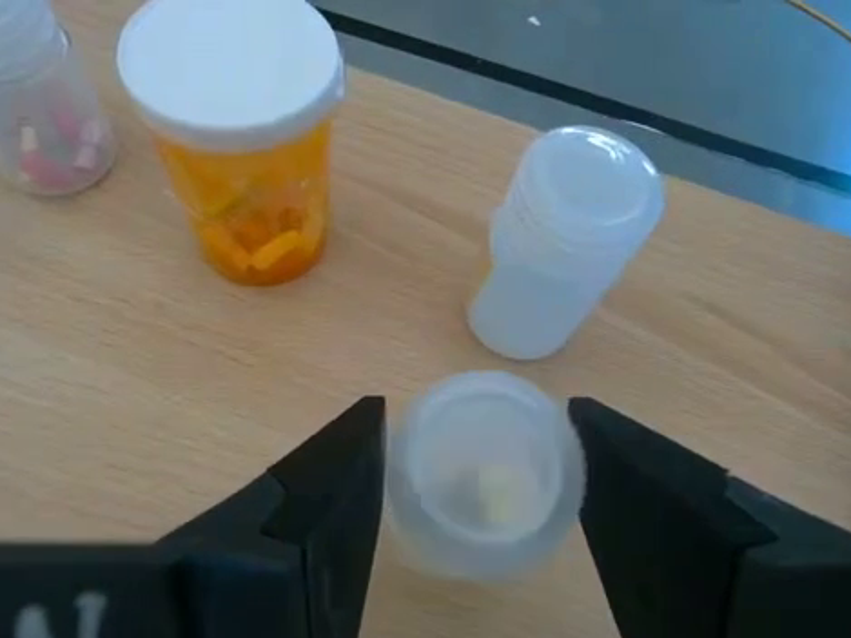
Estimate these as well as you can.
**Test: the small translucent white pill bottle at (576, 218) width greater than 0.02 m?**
Yes

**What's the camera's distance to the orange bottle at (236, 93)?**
Roughly 0.117 m.

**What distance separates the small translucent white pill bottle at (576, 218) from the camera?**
I'd say 0.126 m.

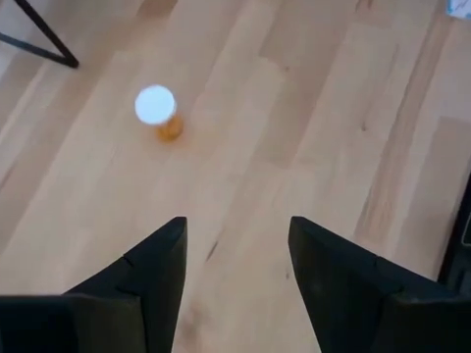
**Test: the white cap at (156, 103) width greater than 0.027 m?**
Yes

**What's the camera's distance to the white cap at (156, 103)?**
Roughly 0.349 m.

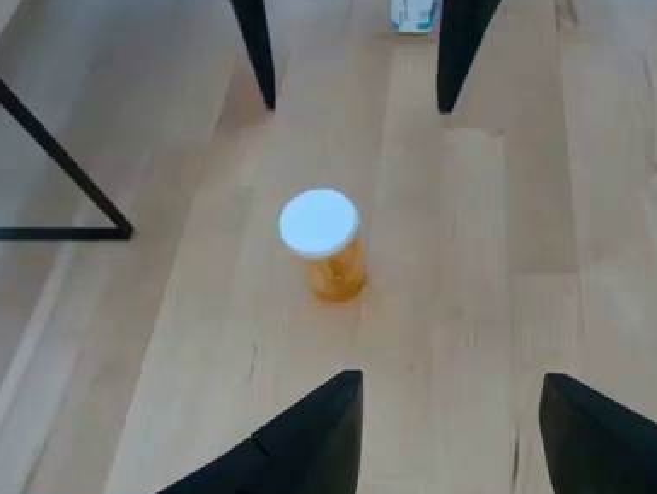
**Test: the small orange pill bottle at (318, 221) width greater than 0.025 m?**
Yes

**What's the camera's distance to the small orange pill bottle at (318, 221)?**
Roughly 0.320 m.

